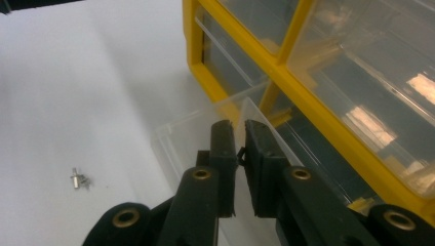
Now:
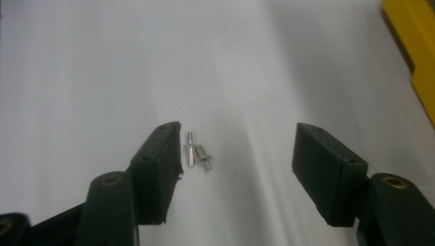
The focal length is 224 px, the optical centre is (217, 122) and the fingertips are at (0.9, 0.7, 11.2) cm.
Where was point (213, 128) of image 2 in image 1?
[91, 162]
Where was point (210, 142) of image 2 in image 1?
[89, 171]
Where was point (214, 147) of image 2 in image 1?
[92, 173]
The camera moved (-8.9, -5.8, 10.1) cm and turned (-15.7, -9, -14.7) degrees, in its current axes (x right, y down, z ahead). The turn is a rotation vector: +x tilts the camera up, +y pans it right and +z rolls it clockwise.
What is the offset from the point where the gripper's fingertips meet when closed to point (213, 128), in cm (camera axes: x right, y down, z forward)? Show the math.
Match in image 1: (91, 162)
Lens distortion: small
Corrected for the turn = (91, 162) rotated by (15.7, 9, 14.7) degrees = (135, 73)
Parallax in x = 135 - 213 = -78 px
Pixels from centre = 135 - 217 = -82 px
Depth = (focal length × move right - pixels from centre × move ahead) / parallax = (224 × (-8.9) - (-82) × 10.1) / (-78) = (-1993.6 - (-828.2)) / (-78) = -1165.4 / (-78) = 14.9 cm
Right of the camera = (x - centre x) × depth / focal length = (213 - 217) × 14.9 / 224 = -0.3 cm
Down from the camera = (y - centre y) × depth / focal length = (128 - 122) × 14.9 / 224 = 0.4 cm
Offset = (right, down, depth) - fingertips = (-0.3, 0.4, 14.9) - (0.9, 0.7, 11.2) = (-1.2, -0.3, 3.7) cm
Is that point where the fingertips would close? no
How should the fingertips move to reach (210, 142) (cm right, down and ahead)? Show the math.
Match in image 1: (89, 171)
Lens distortion: small
Corrected for the turn = (89, 171) rotated by (15.7, 9, 14.7) degrees = (132, 81)
Parallax in x = 132 - 210 = -78 px
Pixels from centre = 132 - 217 = -85 px
Depth = (focal length × move right - pixels from centre × move ahead) / parallax = (224 × (-8.9) - (-85) × 10.1) / (-78) = (-1993.6 - (-858.5)) / (-78) = -1135.1 / (-78) = 14.6 cm
Right of the camera = (x - centre x) × depth / focal length = (210 - 217) × 14.6 / 224 = -0.5 cm
Down from the camera = (y - centre y) × depth / focal length = (142 - 122) × 14.6 / 224 = 1.3 cm
Offset = (right, down, depth) - fingertips = (-0.5, 1.3, 14.6) - (0.9, 0.7, 11.2) = (-1.4, 0.6, 3.4) cm
Is that point where the fingertips would close? no
